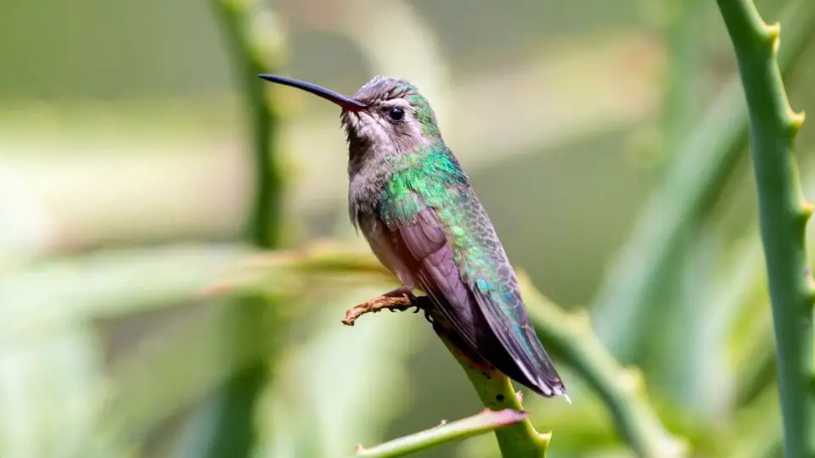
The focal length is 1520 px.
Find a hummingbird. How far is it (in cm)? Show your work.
Position in the image: (435, 227)
Endpoints: (287, 77), (542, 395)
Size in the image = √((542 − 287)² + (395 − 77)²) = 408 px
Physical size ≈ 7.6 cm
Distance from the camera = focal length × physical size ÷ size in the image = 1520 × 7.6 ÷ 408 = 28.3 cm
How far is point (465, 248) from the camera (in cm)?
28.4
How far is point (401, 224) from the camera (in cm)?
27.7
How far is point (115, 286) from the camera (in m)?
0.365
